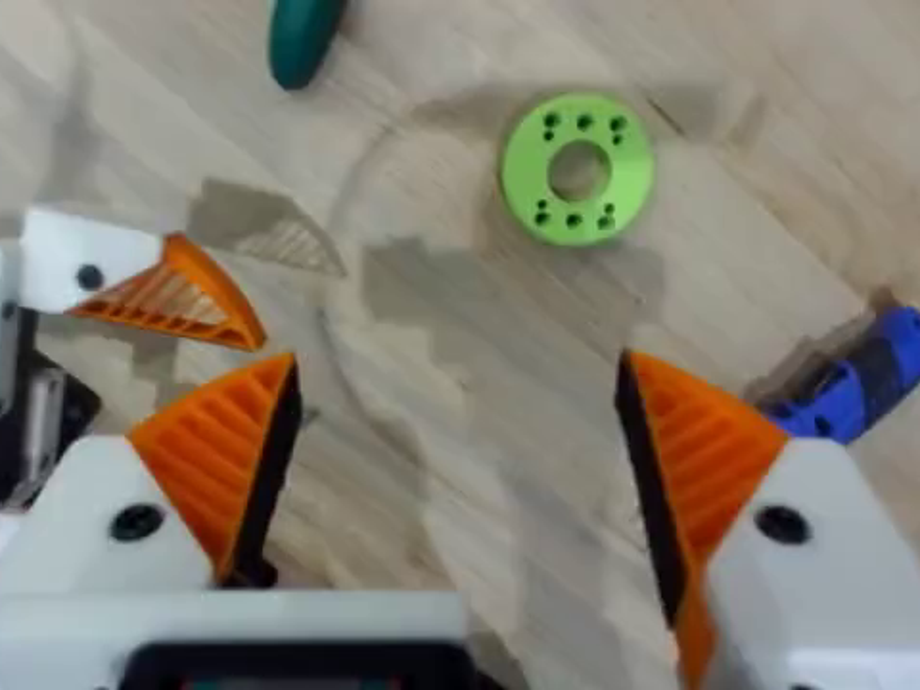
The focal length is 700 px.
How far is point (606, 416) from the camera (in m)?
0.47
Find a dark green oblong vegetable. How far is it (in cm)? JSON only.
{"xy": [292, 31], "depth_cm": 38.7}
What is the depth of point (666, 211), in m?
0.44
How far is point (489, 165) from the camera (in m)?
0.43
